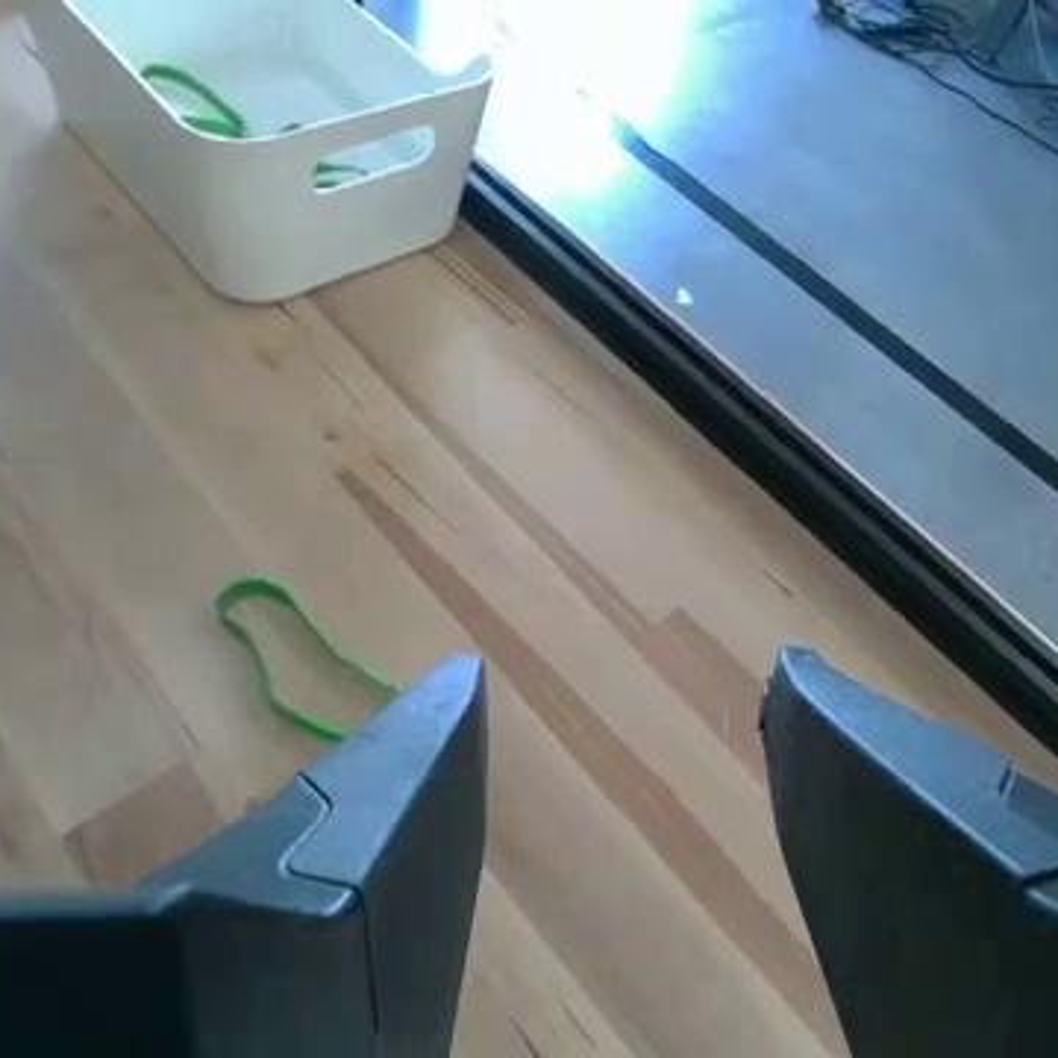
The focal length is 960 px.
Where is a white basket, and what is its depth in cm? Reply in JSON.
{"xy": [310, 69], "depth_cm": 49.4}
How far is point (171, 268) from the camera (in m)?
0.402
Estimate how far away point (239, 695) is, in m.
0.295
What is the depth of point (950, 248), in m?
2.100
